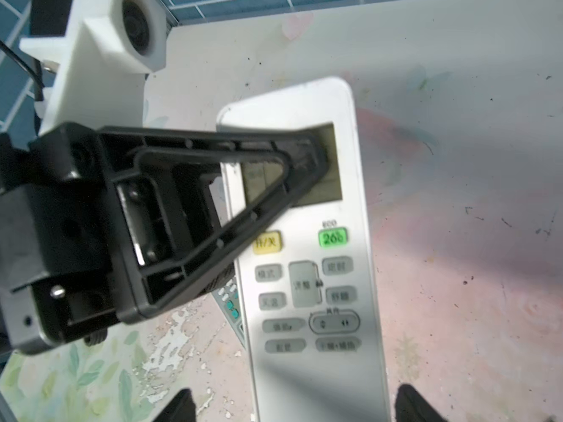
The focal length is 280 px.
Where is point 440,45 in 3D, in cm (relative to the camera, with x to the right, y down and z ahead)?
(18.2, -17.5, 33.6)

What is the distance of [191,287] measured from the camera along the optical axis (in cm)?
9.4

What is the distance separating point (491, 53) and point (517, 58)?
0.025 metres

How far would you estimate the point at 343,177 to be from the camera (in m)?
0.097

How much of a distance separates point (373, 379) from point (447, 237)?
0.206 metres

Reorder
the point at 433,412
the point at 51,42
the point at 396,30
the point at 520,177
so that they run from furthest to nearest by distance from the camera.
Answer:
the point at 396,30, the point at 520,177, the point at 51,42, the point at 433,412

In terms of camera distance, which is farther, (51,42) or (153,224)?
(51,42)

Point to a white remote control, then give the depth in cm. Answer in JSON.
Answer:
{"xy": [314, 368], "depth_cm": 10.0}

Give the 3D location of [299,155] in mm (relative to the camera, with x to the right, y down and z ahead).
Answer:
(7, -17, 98)

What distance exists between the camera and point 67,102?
0.370ft

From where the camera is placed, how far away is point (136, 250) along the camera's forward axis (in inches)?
3.52

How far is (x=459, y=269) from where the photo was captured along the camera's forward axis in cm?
24.4

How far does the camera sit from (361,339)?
9.6 cm

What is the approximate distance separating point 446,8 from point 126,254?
0.426 m

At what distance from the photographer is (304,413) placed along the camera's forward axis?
0.333ft

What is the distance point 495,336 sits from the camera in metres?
0.215

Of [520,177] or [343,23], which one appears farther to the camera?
[343,23]

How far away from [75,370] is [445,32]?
64.5 centimetres
